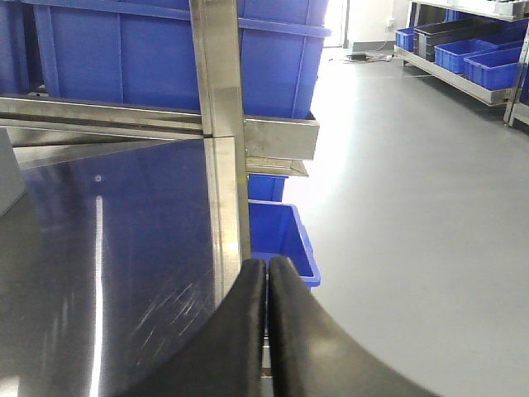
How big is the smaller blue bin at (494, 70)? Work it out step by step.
Actual span ≈ 33.5 cm
Endpoints: (466, 75), (518, 66)
Span in the image = √((518 - 466)² + (75 - 66)²) = 53 px
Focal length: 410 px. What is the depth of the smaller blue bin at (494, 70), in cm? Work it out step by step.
Distance = focal length · actual span / span in the image = 410 · 33.5 / 53 = 259.2 cm
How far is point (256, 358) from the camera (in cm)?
7.0
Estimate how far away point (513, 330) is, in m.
1.277
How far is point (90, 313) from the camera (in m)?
0.318
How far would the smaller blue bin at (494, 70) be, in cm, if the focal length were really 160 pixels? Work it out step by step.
Distance = focal length · actual span / span in the image = 160 · 33.5 / 53 = 101.1 cm
